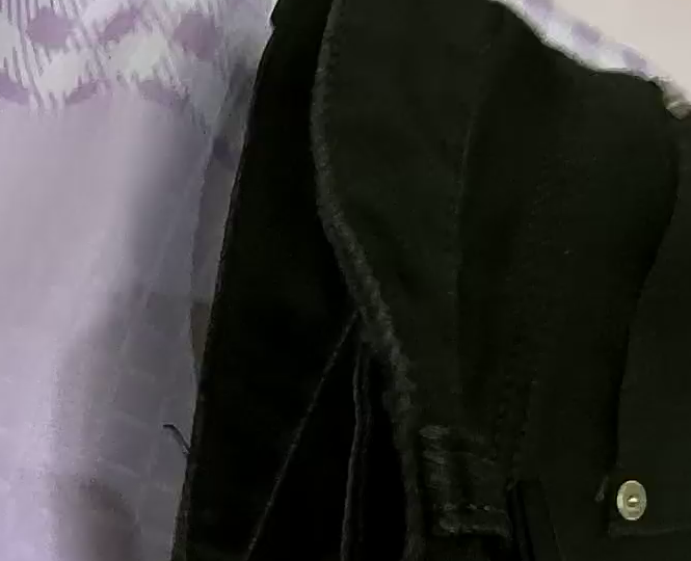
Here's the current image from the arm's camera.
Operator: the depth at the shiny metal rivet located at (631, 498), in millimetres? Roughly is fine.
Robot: 137
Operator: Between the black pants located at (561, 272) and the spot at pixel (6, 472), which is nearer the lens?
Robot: spot at pixel (6, 472)
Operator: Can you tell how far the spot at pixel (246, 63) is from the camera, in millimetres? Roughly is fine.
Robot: 151
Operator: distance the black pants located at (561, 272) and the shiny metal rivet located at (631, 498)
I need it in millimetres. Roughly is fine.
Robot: 58
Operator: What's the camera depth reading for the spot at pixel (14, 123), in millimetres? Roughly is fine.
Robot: 125
